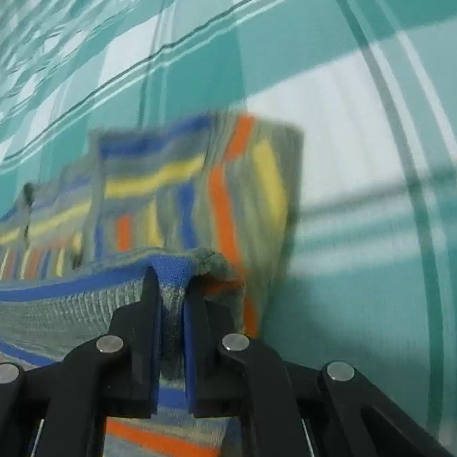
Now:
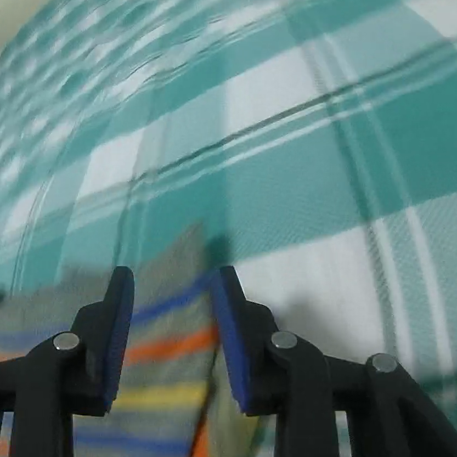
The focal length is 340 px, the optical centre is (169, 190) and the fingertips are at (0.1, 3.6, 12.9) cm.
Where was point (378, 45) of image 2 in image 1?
out of view
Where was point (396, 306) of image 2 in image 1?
[401, 108]
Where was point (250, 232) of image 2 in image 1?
[262, 68]
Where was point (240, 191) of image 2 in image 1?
[250, 41]
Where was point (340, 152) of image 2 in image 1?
out of view
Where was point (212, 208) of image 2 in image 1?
[226, 59]
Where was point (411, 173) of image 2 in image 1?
[401, 9]
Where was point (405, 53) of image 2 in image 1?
out of view
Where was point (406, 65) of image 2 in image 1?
out of view
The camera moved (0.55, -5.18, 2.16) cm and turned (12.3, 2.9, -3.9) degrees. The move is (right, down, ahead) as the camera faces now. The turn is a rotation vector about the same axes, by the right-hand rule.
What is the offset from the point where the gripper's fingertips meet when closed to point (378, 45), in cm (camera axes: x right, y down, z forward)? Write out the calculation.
Match in image 1: out of view, so can't triangulate
Depth by eye ≈ 19.4 cm
Right of the camera ≈ 15.1 cm
Down from the camera ≈ -10.4 cm
From the fingertips = (right, down, depth) − fingertips = (15.1, -10.4, 19.4) − (0.1, 3.6, 12.9) = (15.0, -14.0, 6.5) cm
Would closing now pinch that exact spot? no
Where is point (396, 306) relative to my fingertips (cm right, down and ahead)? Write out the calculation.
Match in image 1: (401, 108)
Lens distortion: too large to triangulate
Depth by eye ≈ 11.4 cm
Right of the camera ≈ 9.7 cm
Down from the camera ≈ 4.9 cm
From the fingertips = (right, down, depth) − fingertips = (9.7, 4.9, 11.4) − (0.1, 3.6, 12.9) = (9.6, 1.3, -1.5) cm
Would closing now pinch that exact spot? no
